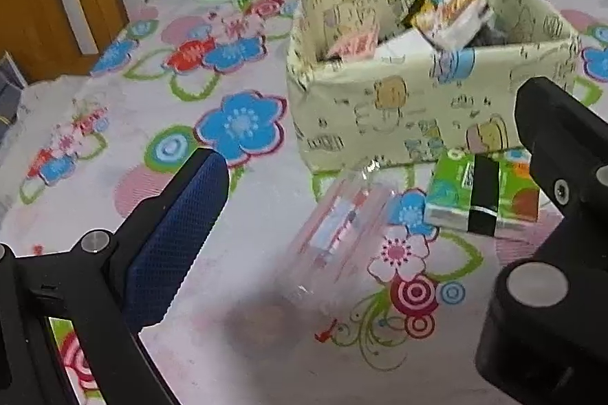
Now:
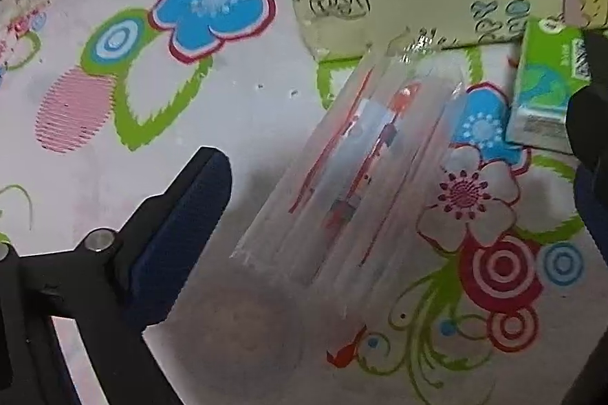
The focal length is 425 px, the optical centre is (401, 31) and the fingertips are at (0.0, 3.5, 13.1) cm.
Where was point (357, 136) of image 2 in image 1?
[334, 217]
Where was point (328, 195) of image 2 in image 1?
[316, 248]
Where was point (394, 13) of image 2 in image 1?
[357, 148]
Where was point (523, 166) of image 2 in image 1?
[433, 237]
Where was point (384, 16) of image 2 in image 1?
[351, 150]
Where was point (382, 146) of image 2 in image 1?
[347, 223]
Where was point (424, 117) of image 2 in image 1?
[372, 208]
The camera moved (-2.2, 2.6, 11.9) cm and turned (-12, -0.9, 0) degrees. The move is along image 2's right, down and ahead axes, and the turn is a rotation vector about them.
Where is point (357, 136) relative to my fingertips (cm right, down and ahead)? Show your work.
In image 1: (334, 217)
Lens distortion: too large to triangulate
Estimated depth ≈ 13.6 cm
Right of the camera = (x − centre x) × depth ÷ focal length = (357 − 401) × 13.6 ÷ 425 = -1.4 cm
Down from the camera = (y − centre y) × depth ÷ focal length = (136 − 31) × 13.6 ÷ 425 = 3.4 cm
From the fingertips = (right, down, depth) − fingertips = (-1.4, 3.4, 13.6) − (0.0, 3.5, 13.1) = (-1.4, -0.1, 0.5) cm
Between the fingers? maybe
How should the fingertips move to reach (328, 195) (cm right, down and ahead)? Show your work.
In image 1: (316, 248)
Lens distortion: too large to triangulate
Estimated depth ≈ 12.3 cm
Right of the camera ≈ -2.3 cm
Down from the camera ≈ 5.1 cm
From the fingertips = (right, down, depth) − fingertips = (-2.3, 5.1, 12.3) − (0.0, 3.5, 13.1) = (-2.3, 1.6, -0.8) cm
Between the fingers? maybe
